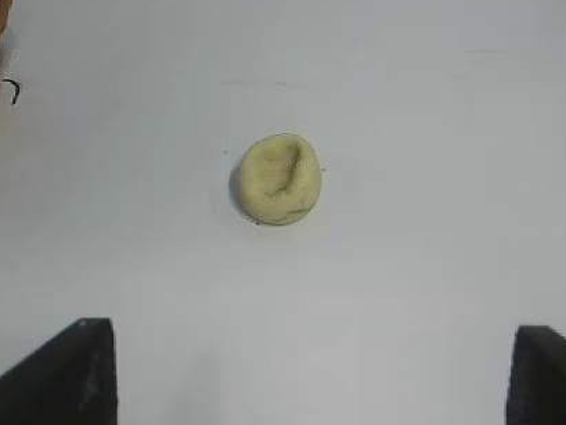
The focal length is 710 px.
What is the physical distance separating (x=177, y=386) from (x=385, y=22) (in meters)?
0.38

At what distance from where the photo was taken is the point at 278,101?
0.56 m

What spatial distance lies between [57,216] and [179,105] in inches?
5.26

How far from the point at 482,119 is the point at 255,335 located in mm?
247

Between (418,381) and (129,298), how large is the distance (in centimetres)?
17.8

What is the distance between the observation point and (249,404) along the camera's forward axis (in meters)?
0.38

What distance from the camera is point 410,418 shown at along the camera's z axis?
37.0 centimetres

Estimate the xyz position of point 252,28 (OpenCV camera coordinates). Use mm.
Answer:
(-27, -165, 631)

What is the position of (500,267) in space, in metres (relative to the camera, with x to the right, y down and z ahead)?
(0.133, 0.034, 0.433)

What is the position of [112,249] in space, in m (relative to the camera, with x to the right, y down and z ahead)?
(-0.109, 0.024, 0.462)

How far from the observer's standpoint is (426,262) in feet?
1.44

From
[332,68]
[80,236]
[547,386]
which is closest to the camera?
[547,386]

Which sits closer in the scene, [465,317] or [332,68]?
[465,317]

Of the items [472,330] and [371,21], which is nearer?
[472,330]

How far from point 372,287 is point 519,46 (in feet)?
0.94

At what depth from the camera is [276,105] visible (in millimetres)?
553

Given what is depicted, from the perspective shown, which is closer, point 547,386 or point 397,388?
point 547,386

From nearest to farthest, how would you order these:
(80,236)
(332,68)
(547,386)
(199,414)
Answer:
(547,386), (199,414), (80,236), (332,68)

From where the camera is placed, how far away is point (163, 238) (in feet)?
1.53

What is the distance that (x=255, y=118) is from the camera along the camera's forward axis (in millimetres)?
544

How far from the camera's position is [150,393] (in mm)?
391

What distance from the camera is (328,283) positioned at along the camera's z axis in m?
0.43

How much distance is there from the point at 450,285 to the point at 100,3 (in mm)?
440
